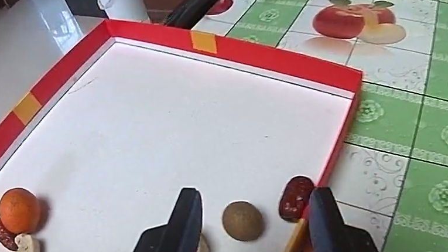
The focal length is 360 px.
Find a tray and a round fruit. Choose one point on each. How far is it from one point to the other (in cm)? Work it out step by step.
Tray: pixel (318, 68), depth ≈ 25.3 cm
Round fruit: pixel (242, 220), depth ≈ 19.0 cm
Offset across the image ≈ 10.4 cm
Depth offset = 25.3 - 19.0 = 6.3 cm
Total distance = √(offset across the image² + depth offset²) = √(10.4² + 6.3²) = 12.2 cm
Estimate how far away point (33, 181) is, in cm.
24.8
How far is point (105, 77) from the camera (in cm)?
31.9
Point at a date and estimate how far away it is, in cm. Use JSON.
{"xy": [2, 234], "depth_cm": 20.1}
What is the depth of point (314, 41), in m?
0.32
